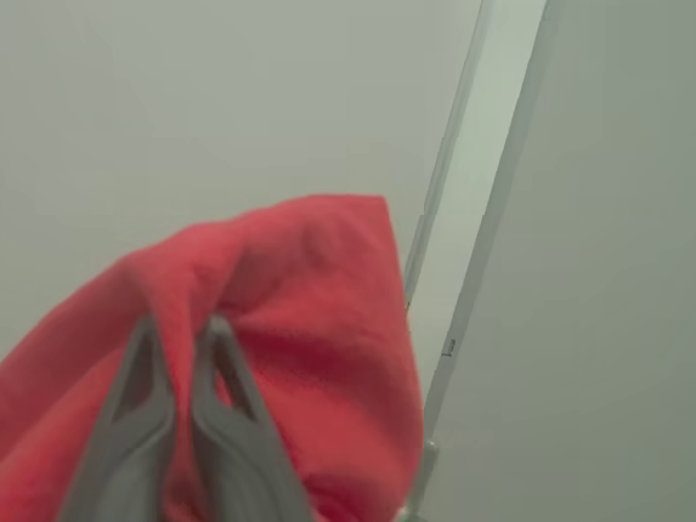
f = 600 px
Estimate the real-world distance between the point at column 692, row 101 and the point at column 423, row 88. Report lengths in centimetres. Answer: 39.9
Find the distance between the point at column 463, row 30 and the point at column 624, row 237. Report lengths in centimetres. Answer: 47.3
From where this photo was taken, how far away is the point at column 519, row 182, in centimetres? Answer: 116.0
